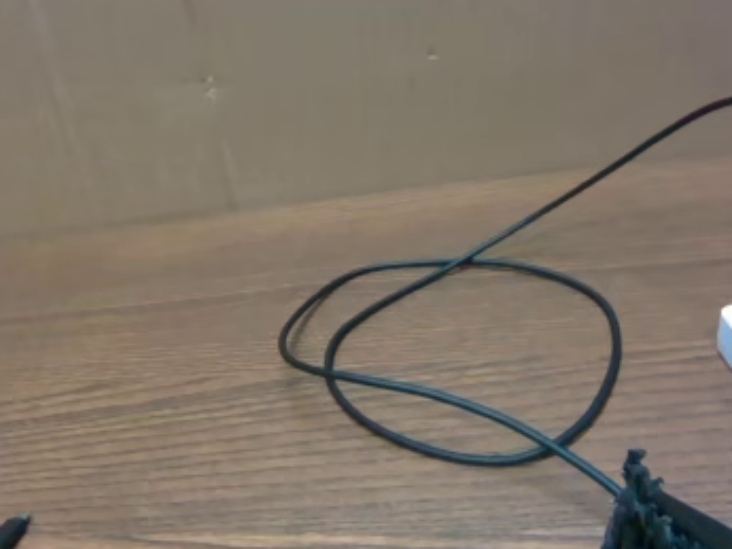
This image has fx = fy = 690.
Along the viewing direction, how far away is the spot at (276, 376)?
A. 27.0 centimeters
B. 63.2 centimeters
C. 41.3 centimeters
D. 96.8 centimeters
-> C
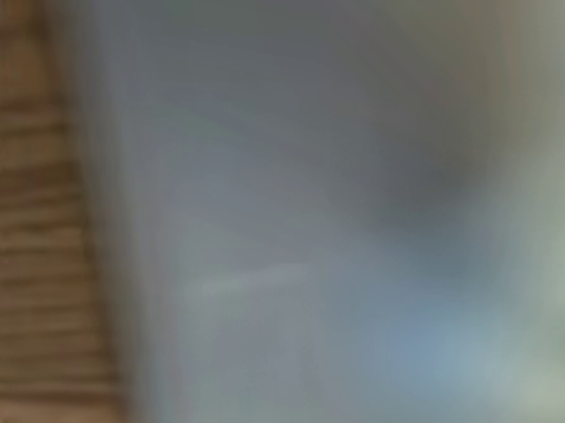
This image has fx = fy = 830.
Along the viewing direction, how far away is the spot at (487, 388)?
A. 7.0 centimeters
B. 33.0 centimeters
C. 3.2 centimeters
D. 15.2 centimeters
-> D
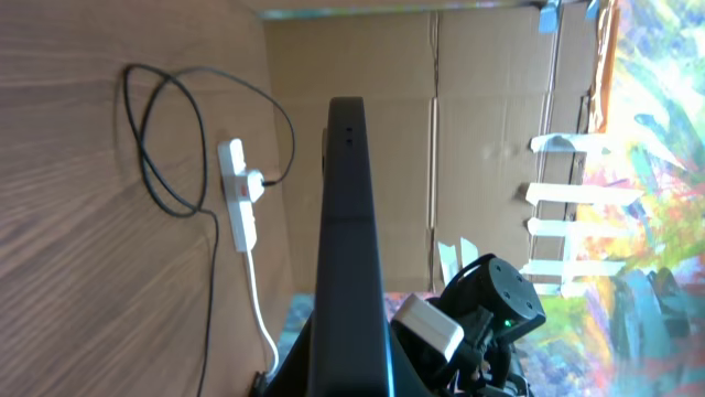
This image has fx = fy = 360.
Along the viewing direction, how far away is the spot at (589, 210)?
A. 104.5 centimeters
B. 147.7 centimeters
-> A
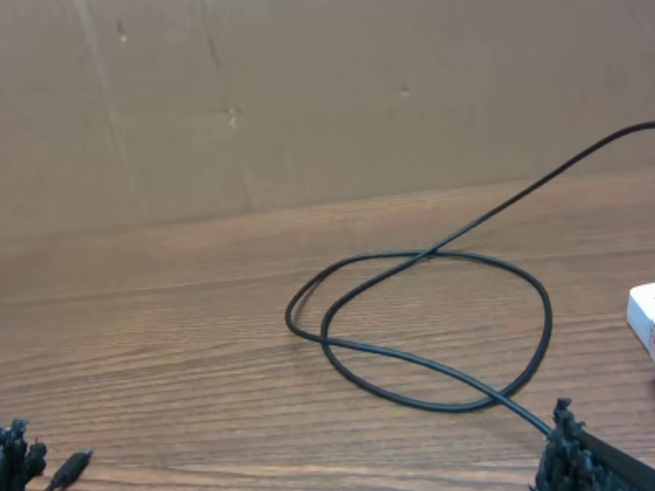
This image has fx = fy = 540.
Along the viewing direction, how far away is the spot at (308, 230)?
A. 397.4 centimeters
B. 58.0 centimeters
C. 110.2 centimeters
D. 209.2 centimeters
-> B
